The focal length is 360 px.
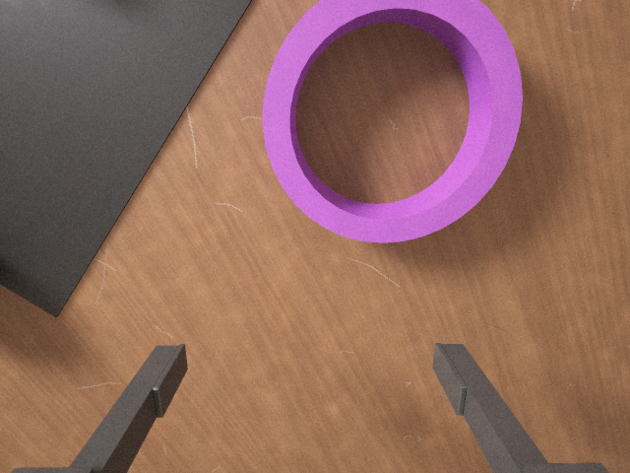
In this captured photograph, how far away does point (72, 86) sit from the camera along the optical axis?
158mm

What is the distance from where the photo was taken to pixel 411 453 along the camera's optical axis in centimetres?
23.0

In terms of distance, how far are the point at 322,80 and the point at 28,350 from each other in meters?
0.228

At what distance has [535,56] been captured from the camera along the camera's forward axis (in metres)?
0.147

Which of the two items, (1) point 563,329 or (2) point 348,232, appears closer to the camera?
(2) point 348,232

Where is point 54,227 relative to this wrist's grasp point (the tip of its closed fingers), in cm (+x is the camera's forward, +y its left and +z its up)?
(4.2, 13.1, 5.2)

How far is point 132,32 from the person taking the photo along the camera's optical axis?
149 mm

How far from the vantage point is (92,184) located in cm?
17.4

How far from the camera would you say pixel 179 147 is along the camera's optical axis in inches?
6.57

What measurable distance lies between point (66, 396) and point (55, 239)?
109mm

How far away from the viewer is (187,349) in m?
0.208

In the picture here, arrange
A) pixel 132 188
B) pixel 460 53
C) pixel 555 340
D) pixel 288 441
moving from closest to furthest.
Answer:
1. pixel 460 53
2. pixel 132 188
3. pixel 555 340
4. pixel 288 441

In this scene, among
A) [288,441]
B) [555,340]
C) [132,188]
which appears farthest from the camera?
[288,441]

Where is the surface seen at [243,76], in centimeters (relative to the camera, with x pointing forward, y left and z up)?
(15.5, 3.1, 6.9)

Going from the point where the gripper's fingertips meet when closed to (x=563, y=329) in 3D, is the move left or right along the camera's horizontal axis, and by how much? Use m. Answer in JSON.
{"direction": "right", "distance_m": 0.135}

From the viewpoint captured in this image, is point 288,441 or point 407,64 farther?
point 288,441

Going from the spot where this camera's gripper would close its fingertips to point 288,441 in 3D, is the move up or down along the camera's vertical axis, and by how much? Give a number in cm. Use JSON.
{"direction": "down", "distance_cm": 8.5}

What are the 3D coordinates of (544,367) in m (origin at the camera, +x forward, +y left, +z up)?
(0.202, -0.129, -0.073)

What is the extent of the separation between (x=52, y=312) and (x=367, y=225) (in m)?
0.183

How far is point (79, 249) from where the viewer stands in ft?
0.613

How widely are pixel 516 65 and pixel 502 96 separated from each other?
0.010 m

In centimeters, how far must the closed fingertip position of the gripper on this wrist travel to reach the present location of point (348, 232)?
5.3

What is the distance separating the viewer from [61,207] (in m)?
0.179

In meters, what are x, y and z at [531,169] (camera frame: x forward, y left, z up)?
(0.164, -0.098, 0.030)

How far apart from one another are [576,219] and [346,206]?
0.366ft

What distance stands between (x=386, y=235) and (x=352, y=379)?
10.3cm
